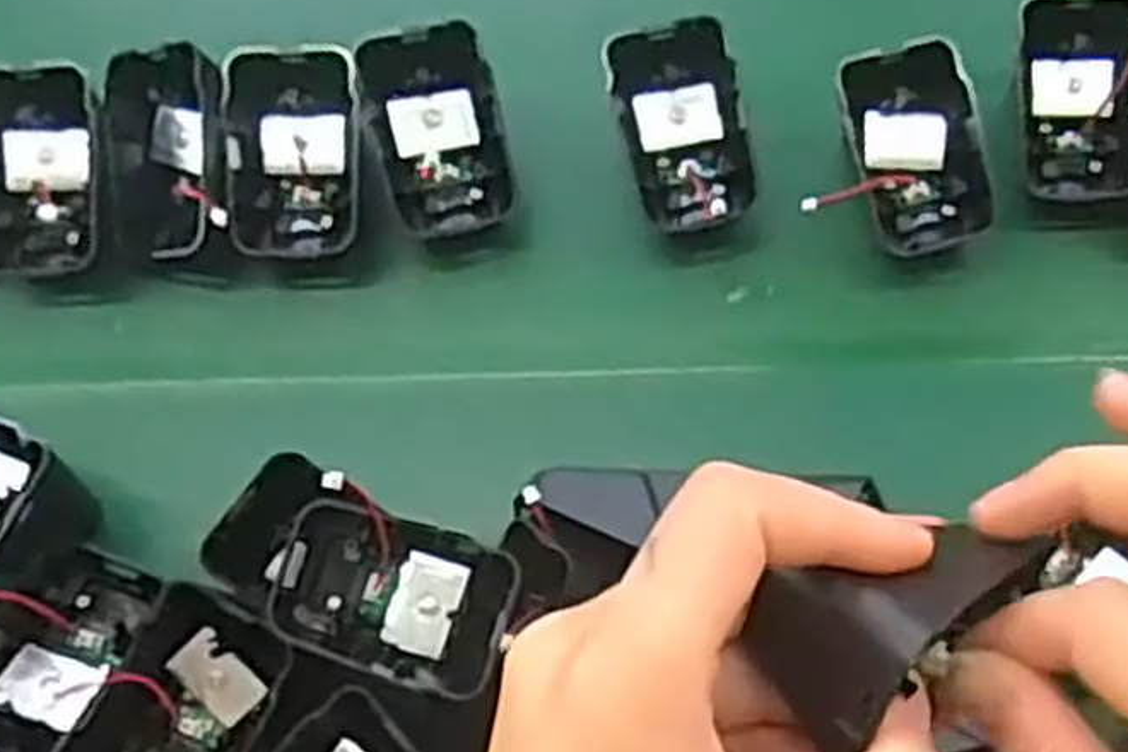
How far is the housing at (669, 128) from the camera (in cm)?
44.6
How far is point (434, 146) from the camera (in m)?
0.438
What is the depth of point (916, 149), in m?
0.438
